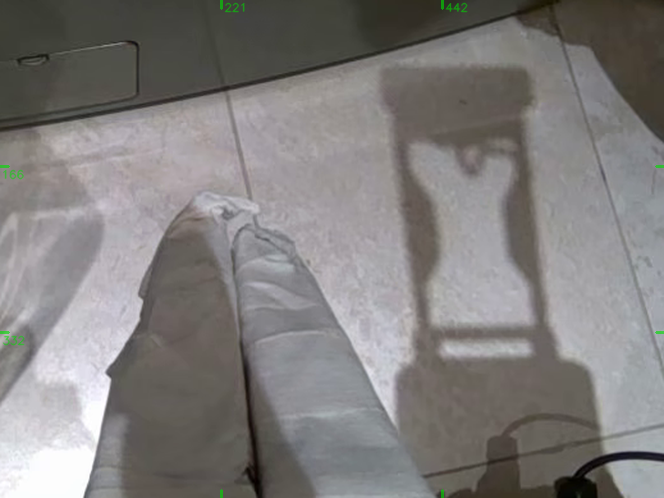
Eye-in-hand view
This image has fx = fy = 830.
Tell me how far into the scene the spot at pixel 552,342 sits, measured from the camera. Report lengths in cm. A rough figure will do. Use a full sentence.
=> The spot at pixel 552,342 sits 81 cm from the camera.
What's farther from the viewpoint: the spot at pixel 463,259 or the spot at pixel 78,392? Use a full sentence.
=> In this photo, of the spot at pixel 463,259 and the spot at pixel 78,392, the more distant one is the spot at pixel 463,259.
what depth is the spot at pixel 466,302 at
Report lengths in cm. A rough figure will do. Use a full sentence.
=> Looking through the camera, the spot at pixel 466,302 is about 80 cm away.
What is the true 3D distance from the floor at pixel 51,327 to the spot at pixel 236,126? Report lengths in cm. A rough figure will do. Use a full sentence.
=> The Euclidean distance from the floor at pixel 51,327 to the spot at pixel 236,126 measures 25 cm.
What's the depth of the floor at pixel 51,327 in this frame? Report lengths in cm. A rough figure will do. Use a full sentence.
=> From the lens, the floor at pixel 51,327 is about 71 cm away.
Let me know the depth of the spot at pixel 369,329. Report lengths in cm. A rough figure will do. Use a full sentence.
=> The depth of the spot at pixel 369,329 is 78 cm.
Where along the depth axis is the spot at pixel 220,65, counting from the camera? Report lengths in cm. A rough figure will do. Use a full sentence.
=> Seen from the camera, the spot at pixel 220,65 lies at a depth of 73 cm.
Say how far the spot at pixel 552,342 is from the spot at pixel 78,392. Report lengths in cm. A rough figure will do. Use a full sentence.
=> Between the spot at pixel 552,342 and the spot at pixel 78,392, the distance is 43 cm.
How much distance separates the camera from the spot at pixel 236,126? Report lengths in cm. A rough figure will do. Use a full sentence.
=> Seen from the camera, the spot at pixel 236,126 lies at a depth of 79 cm.
